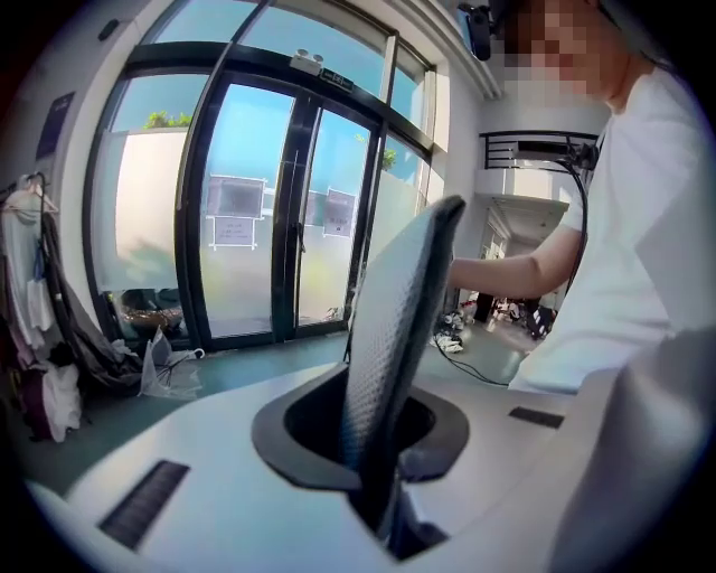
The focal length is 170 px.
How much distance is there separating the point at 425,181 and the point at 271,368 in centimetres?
278.4

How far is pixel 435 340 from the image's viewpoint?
194.4cm

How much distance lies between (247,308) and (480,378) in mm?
2380

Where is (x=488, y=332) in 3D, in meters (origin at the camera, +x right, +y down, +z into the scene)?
(2.272, 0.858, 2.463)

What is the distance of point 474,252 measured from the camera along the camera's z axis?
109.87 inches

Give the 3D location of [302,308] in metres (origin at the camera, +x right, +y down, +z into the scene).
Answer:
(-0.560, 0.247, 1.649)

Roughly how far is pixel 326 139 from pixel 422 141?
1.307 meters

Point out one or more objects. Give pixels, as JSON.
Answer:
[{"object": "textured bag", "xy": [392, 326]}]

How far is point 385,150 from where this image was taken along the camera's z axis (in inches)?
62.27

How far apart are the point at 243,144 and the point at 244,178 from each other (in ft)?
0.902

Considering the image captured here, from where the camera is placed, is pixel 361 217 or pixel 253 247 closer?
pixel 253 247

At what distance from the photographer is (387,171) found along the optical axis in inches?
66.28

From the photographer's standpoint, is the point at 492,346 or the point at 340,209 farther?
the point at 492,346

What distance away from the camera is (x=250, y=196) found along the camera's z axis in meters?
1.085

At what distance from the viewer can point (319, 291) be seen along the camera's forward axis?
5.556 feet

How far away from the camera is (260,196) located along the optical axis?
112.6 cm

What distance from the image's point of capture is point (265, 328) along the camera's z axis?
1479 millimetres

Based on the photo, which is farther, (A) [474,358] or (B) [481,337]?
(B) [481,337]
